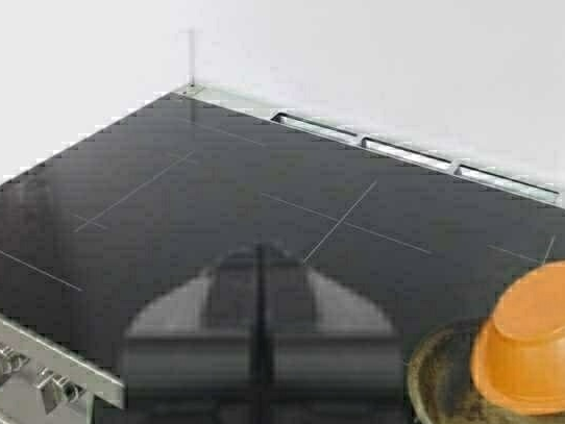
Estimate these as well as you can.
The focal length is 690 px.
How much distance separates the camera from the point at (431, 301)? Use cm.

Estimated at 71.3 cm.

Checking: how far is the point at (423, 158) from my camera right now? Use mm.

Depth: 974 mm.

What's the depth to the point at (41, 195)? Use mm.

The point at (41, 195) sits about 829 mm away.

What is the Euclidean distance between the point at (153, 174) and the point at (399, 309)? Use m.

approx 0.369 m

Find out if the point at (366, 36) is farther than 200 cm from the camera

nope

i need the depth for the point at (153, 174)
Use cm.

It's roughly 88.6 cm from the lens.

